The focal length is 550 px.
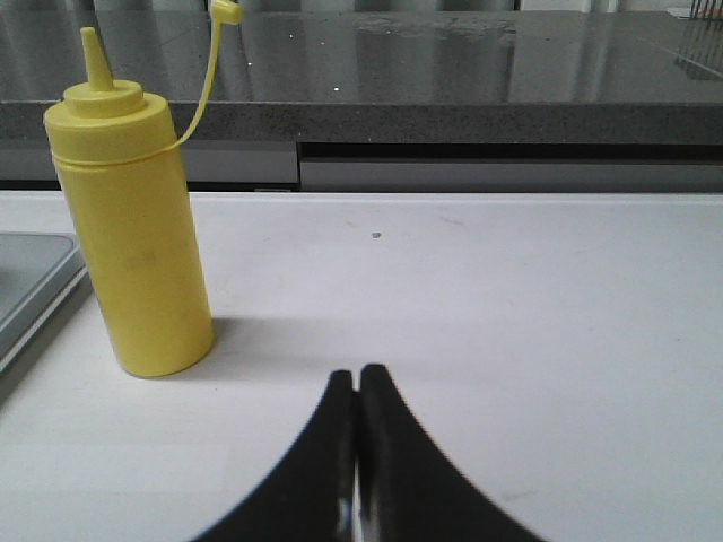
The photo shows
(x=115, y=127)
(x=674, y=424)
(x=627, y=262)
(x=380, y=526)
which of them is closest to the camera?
(x=380, y=526)

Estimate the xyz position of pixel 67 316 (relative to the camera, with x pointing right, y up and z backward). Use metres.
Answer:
(-0.210, -0.043, -0.406)

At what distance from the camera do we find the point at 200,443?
1.012ft

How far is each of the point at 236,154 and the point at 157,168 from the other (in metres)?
0.294

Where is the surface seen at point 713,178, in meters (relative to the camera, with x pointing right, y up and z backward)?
(0.363, 0.081, -0.574)

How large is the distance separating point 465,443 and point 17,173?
0.542 meters

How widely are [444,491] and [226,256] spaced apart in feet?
1.401

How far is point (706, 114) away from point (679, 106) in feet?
0.088

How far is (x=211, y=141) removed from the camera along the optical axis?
0.572 metres

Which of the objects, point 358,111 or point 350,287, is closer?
point 350,287

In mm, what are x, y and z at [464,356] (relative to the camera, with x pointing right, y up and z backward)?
(70, -65, -366)

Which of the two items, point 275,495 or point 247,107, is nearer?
point 275,495

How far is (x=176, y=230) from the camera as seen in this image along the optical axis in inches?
12.28

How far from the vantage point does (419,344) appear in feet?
1.236

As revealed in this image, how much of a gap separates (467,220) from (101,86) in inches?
13.49

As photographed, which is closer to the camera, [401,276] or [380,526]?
[380,526]

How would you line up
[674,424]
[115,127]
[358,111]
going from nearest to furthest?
1. [115,127]
2. [674,424]
3. [358,111]

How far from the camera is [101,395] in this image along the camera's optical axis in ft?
1.114

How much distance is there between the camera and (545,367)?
356 mm

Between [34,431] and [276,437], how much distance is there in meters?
0.137

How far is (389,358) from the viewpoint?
366mm

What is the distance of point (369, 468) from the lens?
0.090m

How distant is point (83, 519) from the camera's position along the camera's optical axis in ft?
0.885
